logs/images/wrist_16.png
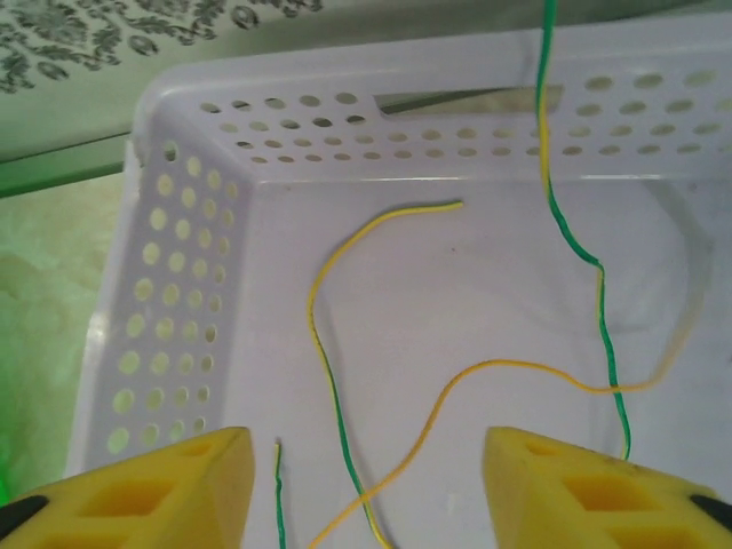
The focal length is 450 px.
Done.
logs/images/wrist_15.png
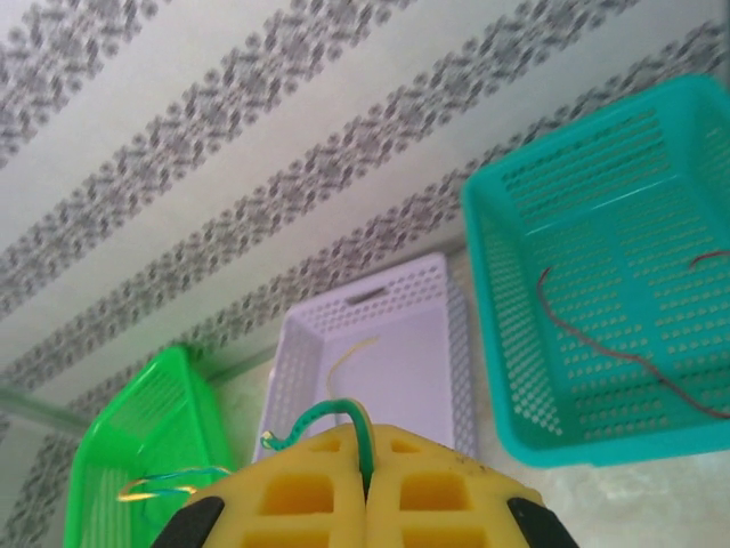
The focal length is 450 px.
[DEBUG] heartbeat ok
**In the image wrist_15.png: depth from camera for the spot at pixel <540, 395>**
0.415 meters

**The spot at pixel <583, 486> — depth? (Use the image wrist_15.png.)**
0.390 meters

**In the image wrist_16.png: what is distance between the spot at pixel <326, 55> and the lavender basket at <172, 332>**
0.130 meters

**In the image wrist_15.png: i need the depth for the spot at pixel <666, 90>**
0.446 meters

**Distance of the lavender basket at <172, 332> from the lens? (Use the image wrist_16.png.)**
0.195 meters

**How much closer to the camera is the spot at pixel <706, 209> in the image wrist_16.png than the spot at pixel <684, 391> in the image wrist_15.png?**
0.188 meters

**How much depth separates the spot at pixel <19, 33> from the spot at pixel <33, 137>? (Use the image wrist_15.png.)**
0.070 meters

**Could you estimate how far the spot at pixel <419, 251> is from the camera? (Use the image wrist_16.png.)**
0.222 meters

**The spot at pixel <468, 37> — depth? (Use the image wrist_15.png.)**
0.463 meters

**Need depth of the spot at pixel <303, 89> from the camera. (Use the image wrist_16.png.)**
0.173 meters

